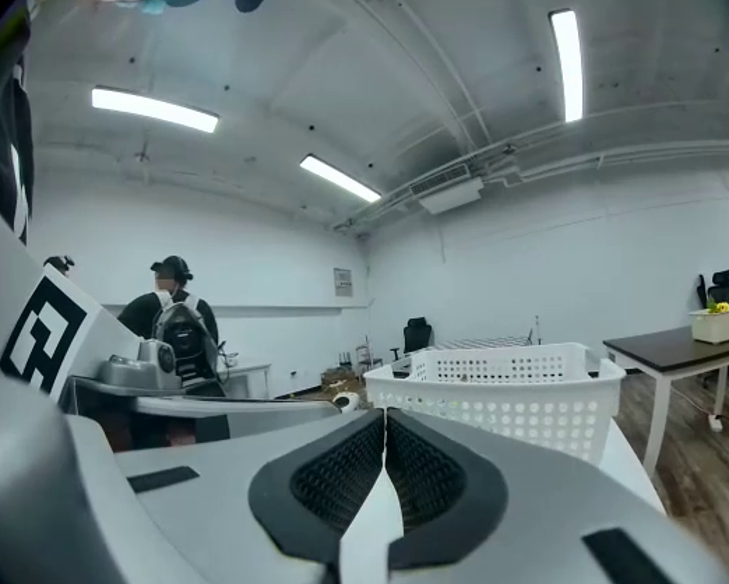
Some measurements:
What's the depth of the spot at pixel <383, 263> in this frame?
443cm
What distance is the spot at pixel <320, 220> from the camera at?
392cm
What distance separates the spot at pixel <548, 431> from the camera?
14cm
